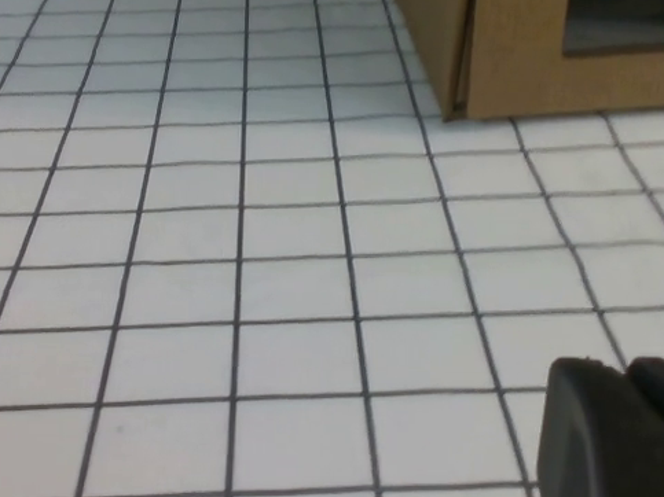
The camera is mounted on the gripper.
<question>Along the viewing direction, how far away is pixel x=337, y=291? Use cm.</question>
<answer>Approximately 34.5cm.</answer>
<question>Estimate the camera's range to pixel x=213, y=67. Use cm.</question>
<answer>Depth: 50.7cm.</answer>
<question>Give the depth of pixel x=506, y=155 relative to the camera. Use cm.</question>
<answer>Looks like 43.0cm.</answer>
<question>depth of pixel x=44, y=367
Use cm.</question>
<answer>It's roughly 30.9cm from the lens.</answer>
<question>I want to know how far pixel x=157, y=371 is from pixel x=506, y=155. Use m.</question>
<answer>That's roughly 0.217m.</answer>
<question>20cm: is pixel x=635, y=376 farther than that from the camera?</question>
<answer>nope</answer>
